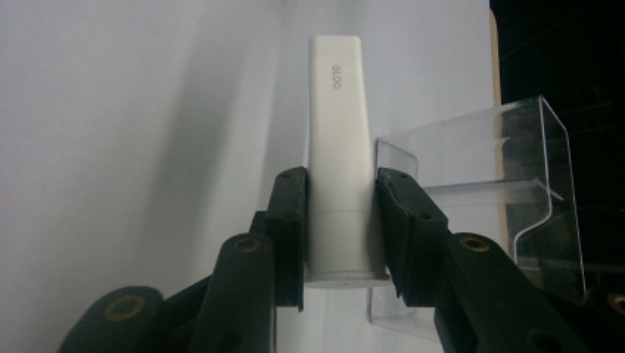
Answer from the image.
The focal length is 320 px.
[request] Check: the point at [538, 219] nearer than 300 millimetres to camera? Reply YES or NO.
[reply] YES.
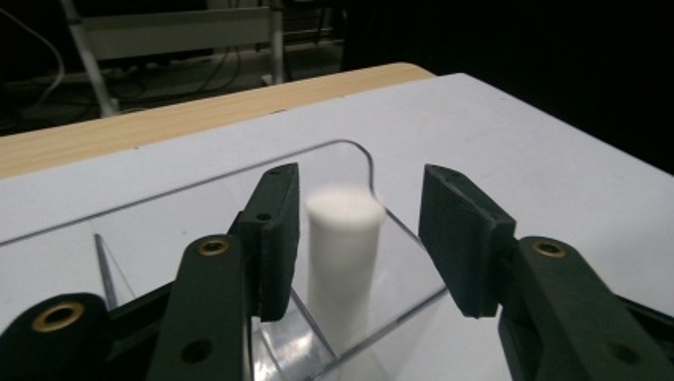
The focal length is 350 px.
[request] Check: the point at [379, 70] nearer than 200 millimetres to camera? Reply YES or NO.
[reply] NO.
